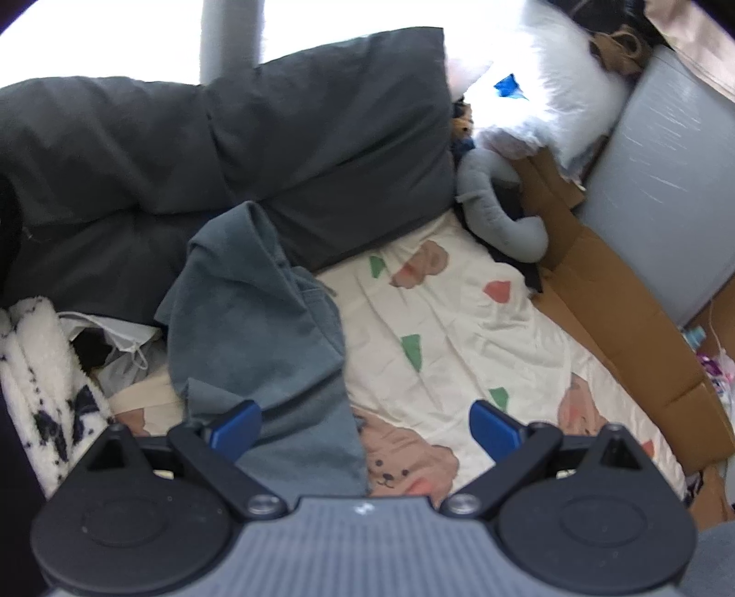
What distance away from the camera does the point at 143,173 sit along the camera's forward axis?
1.176 ft

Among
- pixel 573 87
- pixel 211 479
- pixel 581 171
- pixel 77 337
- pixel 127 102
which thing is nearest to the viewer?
pixel 211 479

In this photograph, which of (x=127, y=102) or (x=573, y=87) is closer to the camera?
(x=127, y=102)

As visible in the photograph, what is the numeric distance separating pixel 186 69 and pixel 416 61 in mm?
404

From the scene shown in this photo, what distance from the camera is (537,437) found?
0.275ft

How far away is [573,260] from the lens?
0.77 m

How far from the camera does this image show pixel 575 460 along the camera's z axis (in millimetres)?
80

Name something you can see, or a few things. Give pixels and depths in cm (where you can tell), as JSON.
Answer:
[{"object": "blue-grey garment", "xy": [257, 331], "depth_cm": 45.6}, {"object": "cream bear-print sheet", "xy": [460, 331], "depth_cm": 64.3}, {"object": "dark grey pillow", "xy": [230, 138], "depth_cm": 40.7}, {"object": "fluffy white-and-navy cloth", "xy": [42, 381]}]

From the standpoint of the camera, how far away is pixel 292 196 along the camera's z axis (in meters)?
0.53

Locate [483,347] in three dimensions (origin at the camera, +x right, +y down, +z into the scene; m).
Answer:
(0.230, 0.058, 0.638)

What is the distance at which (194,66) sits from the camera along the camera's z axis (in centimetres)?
37.4

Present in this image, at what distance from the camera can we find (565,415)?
581 millimetres

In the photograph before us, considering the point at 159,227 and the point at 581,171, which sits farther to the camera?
the point at 581,171

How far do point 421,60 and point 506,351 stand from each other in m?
0.60

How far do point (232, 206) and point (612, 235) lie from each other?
840 millimetres

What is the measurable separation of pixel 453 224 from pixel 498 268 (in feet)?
0.49

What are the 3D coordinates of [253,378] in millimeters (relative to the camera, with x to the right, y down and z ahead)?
(-156, 82, 445)

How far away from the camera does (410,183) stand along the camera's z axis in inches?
24.81
